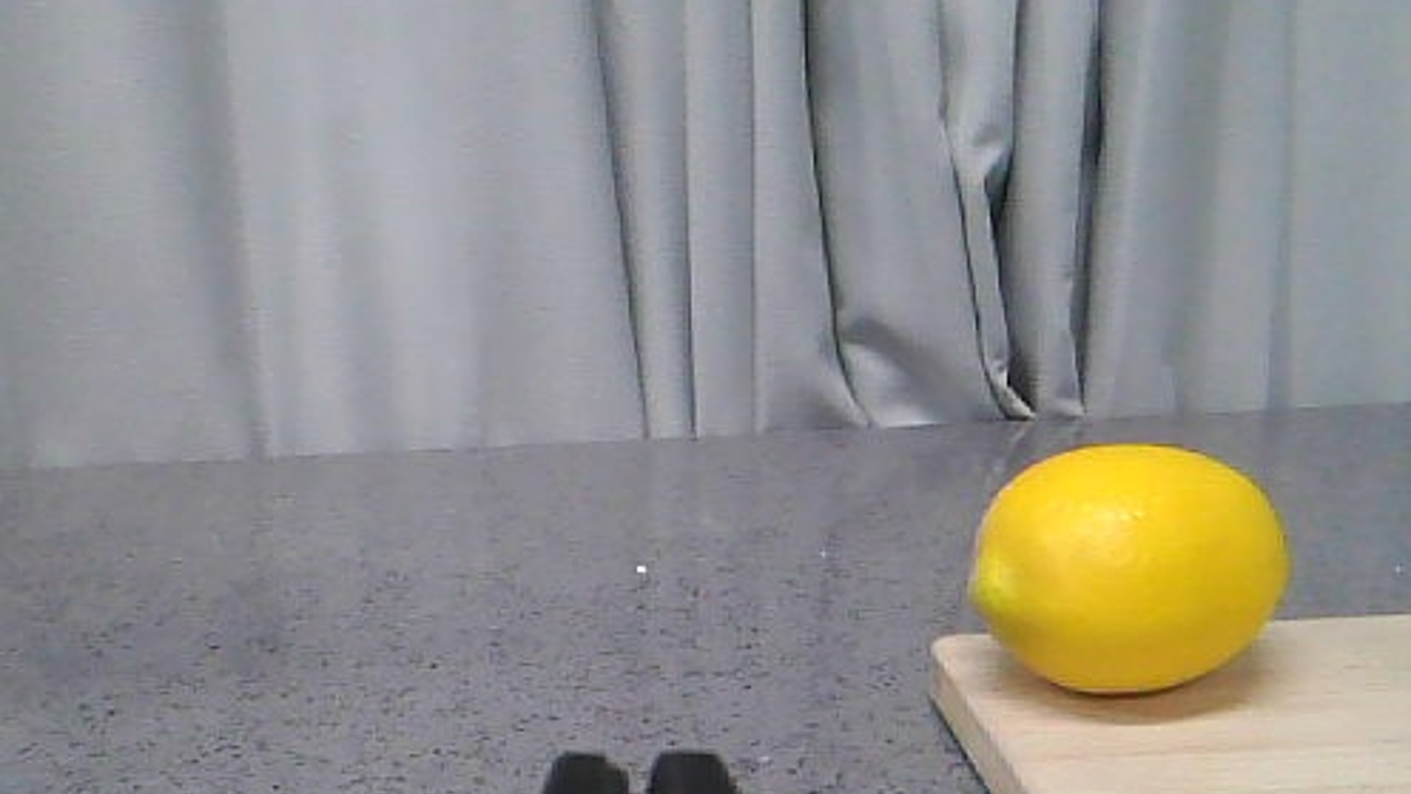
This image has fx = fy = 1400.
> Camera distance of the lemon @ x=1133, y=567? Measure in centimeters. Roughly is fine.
About 34 centimeters.
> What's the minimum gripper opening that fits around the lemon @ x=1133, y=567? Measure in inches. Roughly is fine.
About 3 inches.
